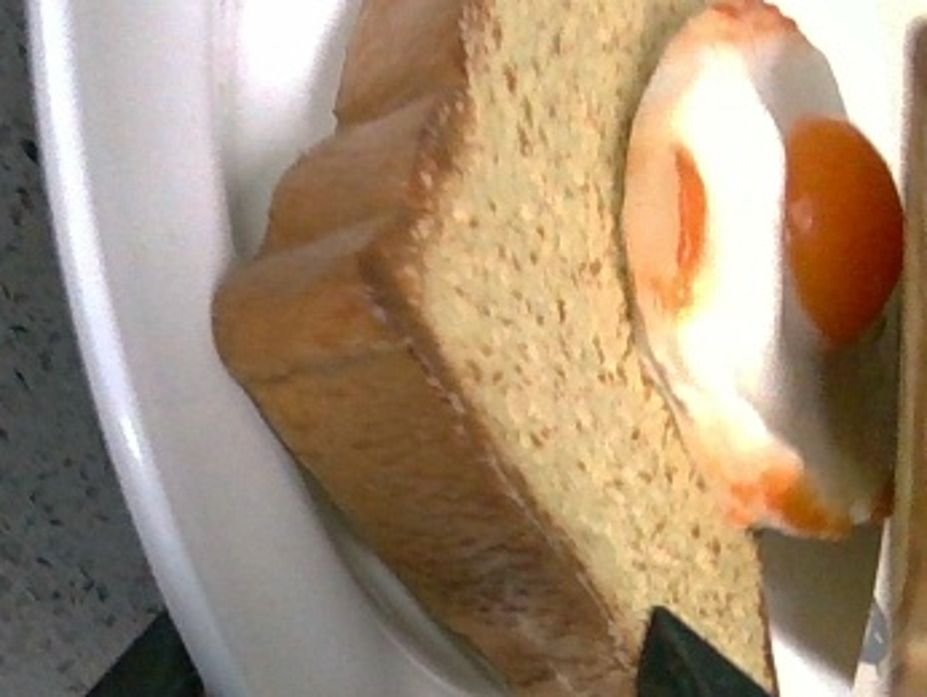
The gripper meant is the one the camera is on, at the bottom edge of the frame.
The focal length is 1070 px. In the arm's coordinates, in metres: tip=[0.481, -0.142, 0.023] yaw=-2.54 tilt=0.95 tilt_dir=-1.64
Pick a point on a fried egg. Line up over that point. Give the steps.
Fried egg: at (770, 269)
Where the gripper would land: (377, 667)
Offset right in the image ≈ 0.063 m
Offset up in the image ≈ 0.053 m
Image right, in the arm's axes = (cos(yaw), sin(yaw)) = (cos(-2.54), sin(-2.54)) = (-0.824, -0.566)
Image up, in the arm's axes = (-sin(yaw), cos(yaw)) = (0.566, -0.824)
Move = offset right × image right + offset up × image up = 0.063 × (-0.824, -0.566) + 0.053 × (0.566, -0.824) = (-0.022, -0.079) m
New position = tip + move = (0.481, -0.142) + (-0.022, -0.079) = (0.459, -0.221) m
Length of the move = √((-0.022)² + (-0.079)²) = 0.082 m
Lined up to begin with (within 0.02 m)? 0.082 ≥ 0.02, so no
